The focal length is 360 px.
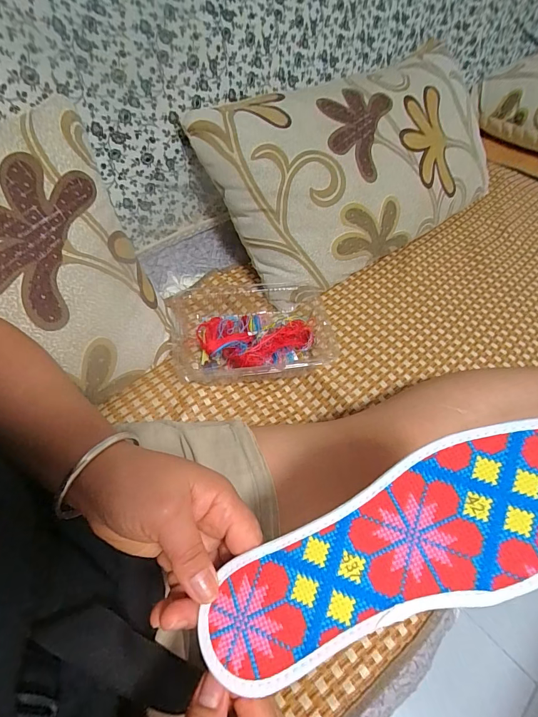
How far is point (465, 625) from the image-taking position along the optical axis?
2.462 ft

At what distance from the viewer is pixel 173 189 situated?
608mm

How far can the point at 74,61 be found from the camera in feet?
1.512

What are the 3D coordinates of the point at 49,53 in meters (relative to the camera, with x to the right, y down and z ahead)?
(-0.268, -0.372, 0.442)

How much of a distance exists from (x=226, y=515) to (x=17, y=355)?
0.705 feet

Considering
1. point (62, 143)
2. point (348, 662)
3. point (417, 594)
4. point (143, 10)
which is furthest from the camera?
point (143, 10)

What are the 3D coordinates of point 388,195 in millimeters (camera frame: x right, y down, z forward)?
(208, -284, 632)

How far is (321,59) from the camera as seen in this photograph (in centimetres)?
71.7

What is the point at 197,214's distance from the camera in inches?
26.01

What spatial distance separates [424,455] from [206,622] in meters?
0.159

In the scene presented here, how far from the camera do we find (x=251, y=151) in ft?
1.800

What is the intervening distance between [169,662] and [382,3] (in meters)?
1.141

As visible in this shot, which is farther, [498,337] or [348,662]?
[498,337]

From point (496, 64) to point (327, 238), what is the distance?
1003 mm

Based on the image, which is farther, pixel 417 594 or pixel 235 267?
pixel 235 267

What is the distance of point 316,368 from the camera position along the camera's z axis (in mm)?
558

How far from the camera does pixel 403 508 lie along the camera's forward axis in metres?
0.215

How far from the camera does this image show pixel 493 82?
102.8 cm

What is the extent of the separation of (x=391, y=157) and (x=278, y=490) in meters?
0.602

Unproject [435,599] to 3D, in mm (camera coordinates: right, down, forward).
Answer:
(90, 130, 196)

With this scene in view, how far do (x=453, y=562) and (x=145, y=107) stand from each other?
65.0 cm

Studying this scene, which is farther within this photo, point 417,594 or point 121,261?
point 121,261

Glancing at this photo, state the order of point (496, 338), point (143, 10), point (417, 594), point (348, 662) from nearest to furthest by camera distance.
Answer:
point (417, 594) → point (348, 662) → point (143, 10) → point (496, 338)
